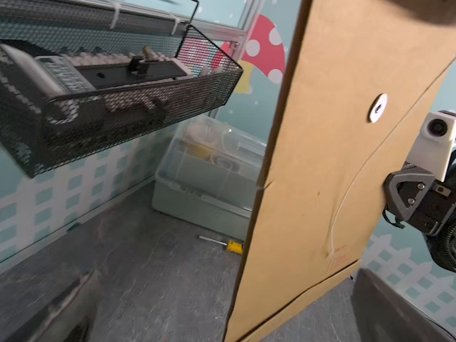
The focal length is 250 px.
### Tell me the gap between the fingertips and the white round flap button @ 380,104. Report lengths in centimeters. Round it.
Approximately 19 cm.

